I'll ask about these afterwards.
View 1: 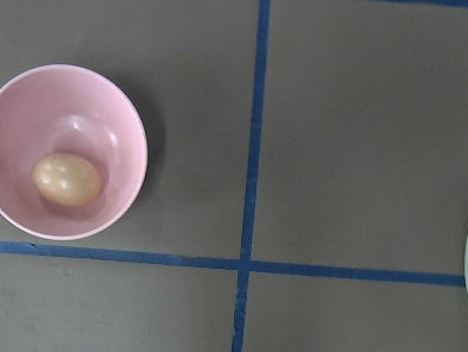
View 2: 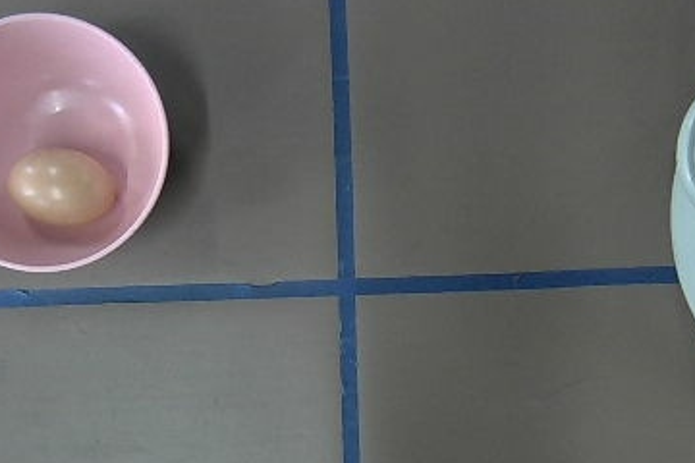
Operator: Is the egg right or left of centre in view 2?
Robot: left
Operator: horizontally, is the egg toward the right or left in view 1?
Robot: left
